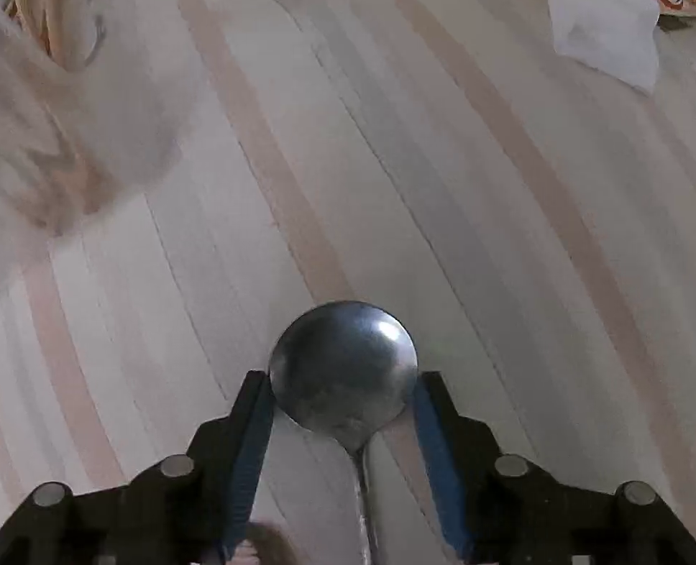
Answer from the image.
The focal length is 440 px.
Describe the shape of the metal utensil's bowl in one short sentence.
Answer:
It is round.
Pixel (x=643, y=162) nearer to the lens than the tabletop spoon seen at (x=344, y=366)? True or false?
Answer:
False.
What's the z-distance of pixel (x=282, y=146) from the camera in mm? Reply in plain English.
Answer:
By my estimate, pixel (x=282, y=146) is 180 millimetres from the camera.
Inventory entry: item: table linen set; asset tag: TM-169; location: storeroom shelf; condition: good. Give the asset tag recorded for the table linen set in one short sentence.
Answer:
The asset tag is TM-169.
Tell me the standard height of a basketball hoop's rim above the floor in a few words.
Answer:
10 feet (about 3.05 m)
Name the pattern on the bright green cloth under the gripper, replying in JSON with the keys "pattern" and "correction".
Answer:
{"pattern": "stripes", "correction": "The cloth is not bright green; it is pale, with pinkish-brown and grey bands."}
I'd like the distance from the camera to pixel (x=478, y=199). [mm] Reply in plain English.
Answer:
The distance from the camera to pixel (x=478, y=199) is 175 millimetres.
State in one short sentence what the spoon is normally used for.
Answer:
It is normally used for eating, stirring or serving food.
